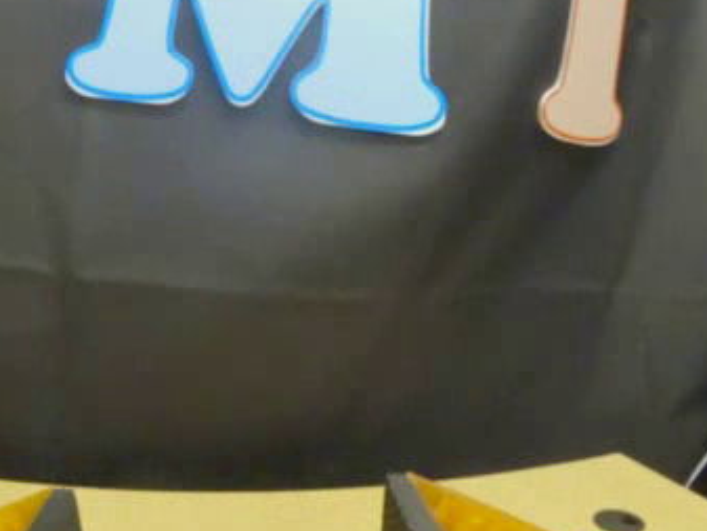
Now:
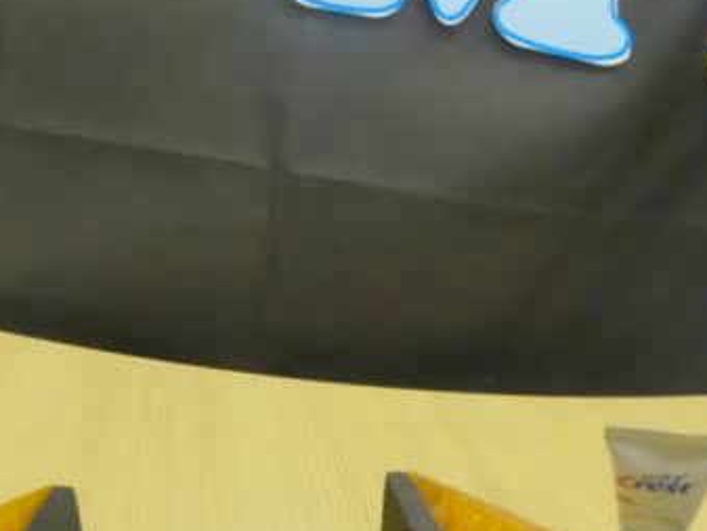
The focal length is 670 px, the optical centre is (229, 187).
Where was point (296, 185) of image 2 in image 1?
[85, 287]
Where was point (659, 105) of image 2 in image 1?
[485, 170]
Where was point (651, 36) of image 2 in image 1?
[469, 98]
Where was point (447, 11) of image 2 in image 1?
[239, 91]
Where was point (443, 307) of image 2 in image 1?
[262, 403]
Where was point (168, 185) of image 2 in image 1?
out of view
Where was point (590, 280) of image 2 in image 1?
[425, 360]
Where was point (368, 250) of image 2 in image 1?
[170, 351]
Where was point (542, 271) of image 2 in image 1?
[368, 357]
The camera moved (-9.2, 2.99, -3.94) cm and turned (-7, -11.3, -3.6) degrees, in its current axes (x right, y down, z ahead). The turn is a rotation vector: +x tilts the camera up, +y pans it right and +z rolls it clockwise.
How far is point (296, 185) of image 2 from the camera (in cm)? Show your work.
Match in image 1: (85, 287)
Lens distortion: too large to triangulate
Estimated depth ≈ 74.2 cm
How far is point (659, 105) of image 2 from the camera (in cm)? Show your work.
Match in image 1: (485, 170)
Lens distortion: too large to triangulate
Estimated depth ≈ 71.2 cm
